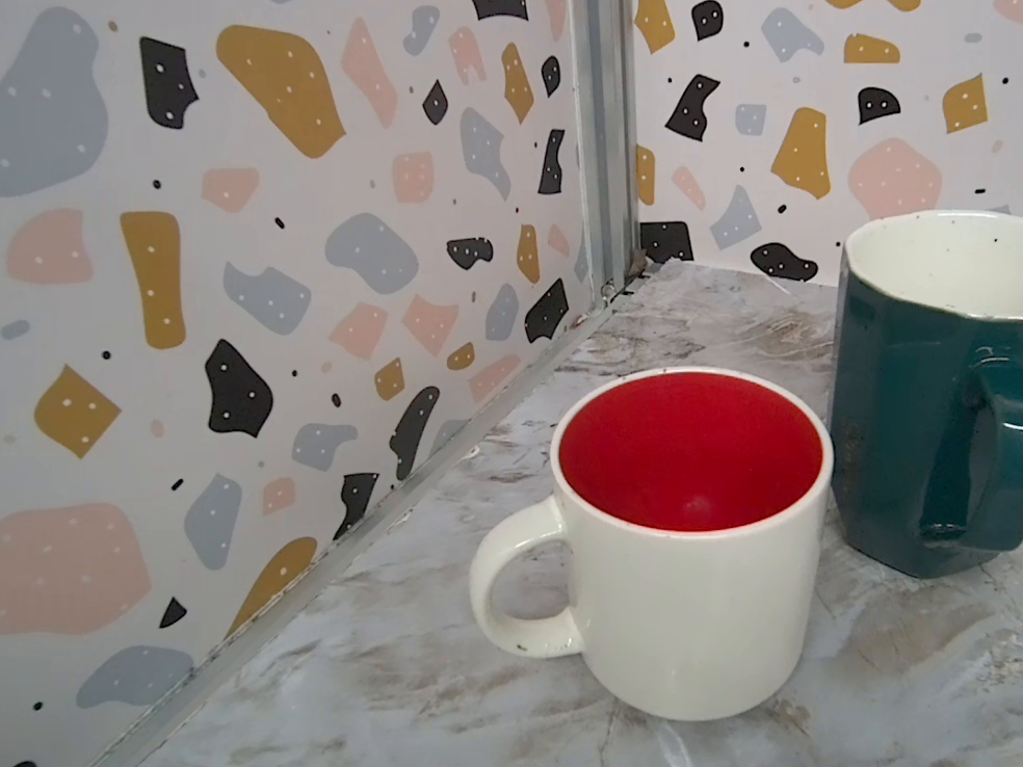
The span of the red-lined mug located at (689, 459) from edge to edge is 8.2 cm.
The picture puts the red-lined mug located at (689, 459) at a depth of 25.3 cm.
